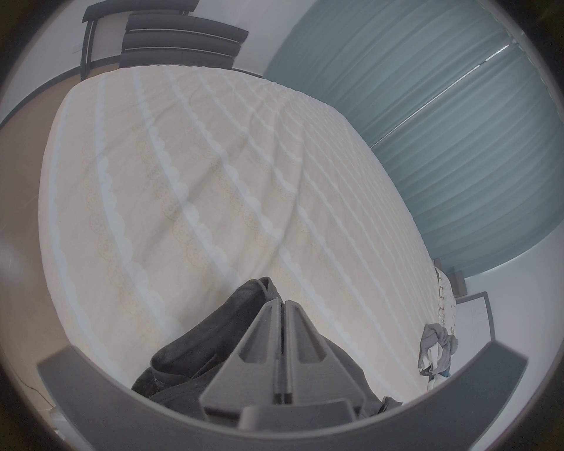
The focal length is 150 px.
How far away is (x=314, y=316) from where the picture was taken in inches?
7.34

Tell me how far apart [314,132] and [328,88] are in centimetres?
144.0

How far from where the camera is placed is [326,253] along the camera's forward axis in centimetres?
24.7

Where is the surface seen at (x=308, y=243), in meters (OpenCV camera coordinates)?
(0.042, 0.028, 0.233)

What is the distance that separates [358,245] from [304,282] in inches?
7.16

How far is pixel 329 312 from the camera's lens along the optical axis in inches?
7.98

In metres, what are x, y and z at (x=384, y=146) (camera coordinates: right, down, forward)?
(0.959, -0.735, 1.158)

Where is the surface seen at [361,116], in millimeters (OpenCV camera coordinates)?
(768, -1048, 1162)

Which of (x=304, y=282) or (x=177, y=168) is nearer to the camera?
(x=177, y=168)

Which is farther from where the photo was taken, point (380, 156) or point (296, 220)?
point (380, 156)

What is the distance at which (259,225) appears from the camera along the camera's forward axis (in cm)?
19.6

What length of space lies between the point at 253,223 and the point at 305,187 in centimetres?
14.1

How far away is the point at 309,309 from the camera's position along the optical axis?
0.187 m

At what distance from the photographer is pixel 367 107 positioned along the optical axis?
108.6 centimetres

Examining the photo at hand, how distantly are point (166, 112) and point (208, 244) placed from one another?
235mm

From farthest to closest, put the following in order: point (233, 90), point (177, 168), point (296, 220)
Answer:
point (233, 90) > point (296, 220) > point (177, 168)

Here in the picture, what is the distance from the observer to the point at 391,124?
40.21 inches

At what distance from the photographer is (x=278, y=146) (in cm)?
29.2

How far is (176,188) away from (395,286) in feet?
1.752

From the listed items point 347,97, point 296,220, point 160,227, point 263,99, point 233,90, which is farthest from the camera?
point 347,97

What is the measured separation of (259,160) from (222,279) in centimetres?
19.2

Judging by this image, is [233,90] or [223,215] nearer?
[223,215]

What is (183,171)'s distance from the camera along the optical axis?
16.3cm
